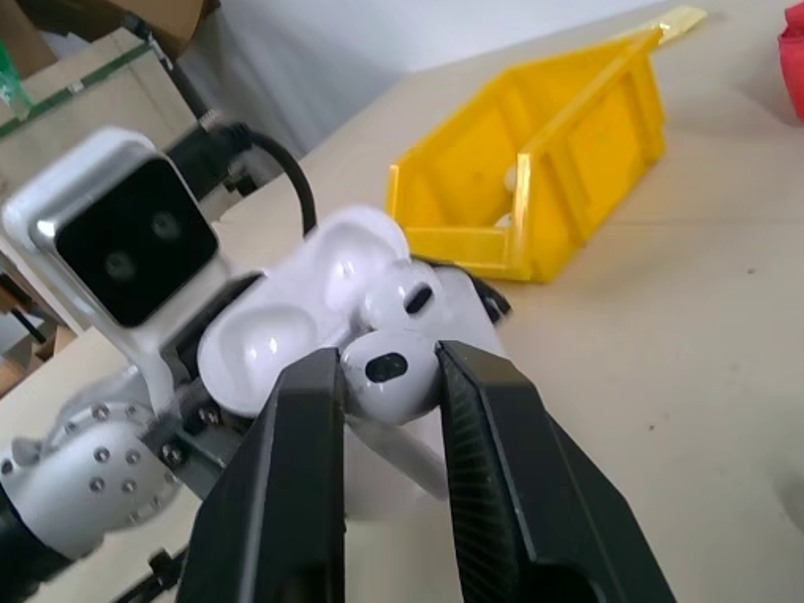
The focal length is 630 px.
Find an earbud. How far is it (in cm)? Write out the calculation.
Location: (391, 364)
Opposite edges: (390, 329), (390, 423)
Apparent size = 423 - 329 = 94 px
Actual size: about 1.5 cm
Distance from the camera = focal length * actual size / apparent size = 630 * 1.5 / 94 = 10.1 cm
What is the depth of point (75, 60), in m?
0.980
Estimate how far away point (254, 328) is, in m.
0.142
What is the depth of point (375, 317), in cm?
12.8
